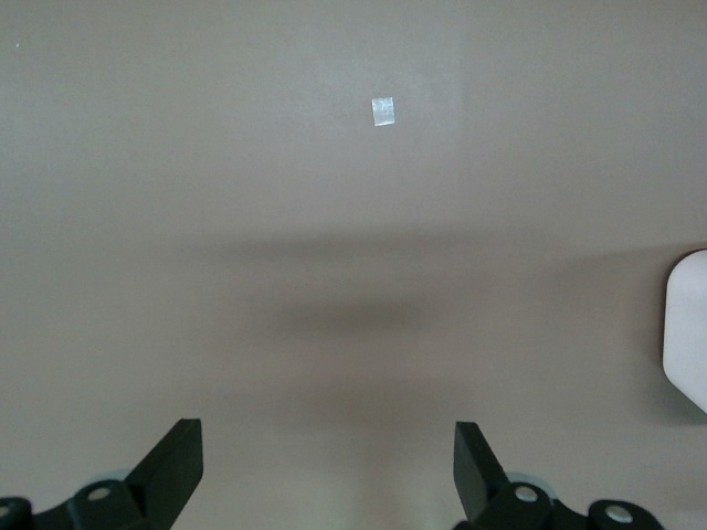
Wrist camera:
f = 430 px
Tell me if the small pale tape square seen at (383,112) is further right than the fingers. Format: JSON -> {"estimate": true}
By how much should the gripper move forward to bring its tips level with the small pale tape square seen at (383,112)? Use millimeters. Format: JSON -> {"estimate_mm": 368}
